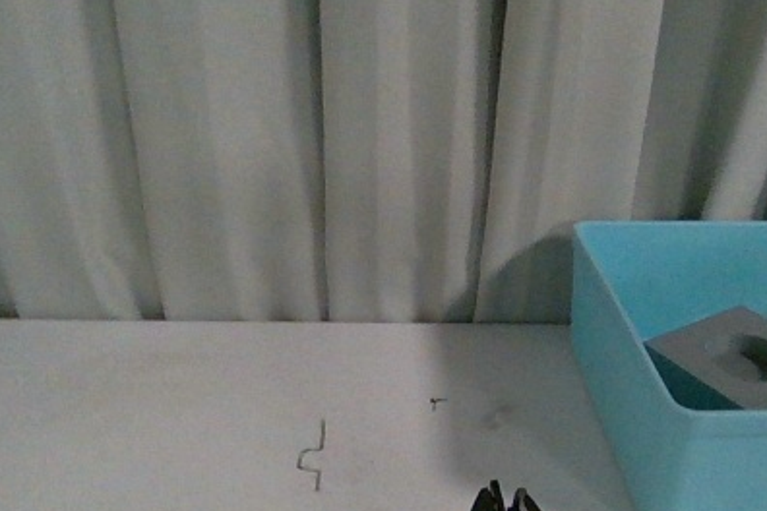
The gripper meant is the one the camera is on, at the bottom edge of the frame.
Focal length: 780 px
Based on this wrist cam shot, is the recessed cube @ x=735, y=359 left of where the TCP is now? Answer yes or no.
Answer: no
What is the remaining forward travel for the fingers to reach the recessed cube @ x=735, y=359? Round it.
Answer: About 13 in, forward only.
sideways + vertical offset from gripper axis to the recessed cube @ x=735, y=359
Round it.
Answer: The gripper should go 7 in to the right and 7 in down.
